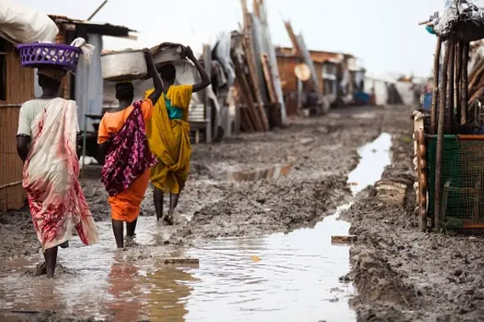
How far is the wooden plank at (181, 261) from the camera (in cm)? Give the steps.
Opposite edges: (163, 261), (199, 261)
True size ~ 29.8 cm
Size in the image = 199 - 163 = 36 px
Focal length ~ 1620 px
Distance from the camera = focal length * true size / size in the image = 1620 * 29.8 / 36 = 1341.0 cm
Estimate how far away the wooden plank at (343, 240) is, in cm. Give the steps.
Opposite edges: (331, 239), (356, 239)
True size ~ 24.5 cm
Size in the image = 356 - 331 = 25 px
Distance from the camera = focal length * true size / size in the image = 1620 * 24.5 / 25 = 1587.6 cm
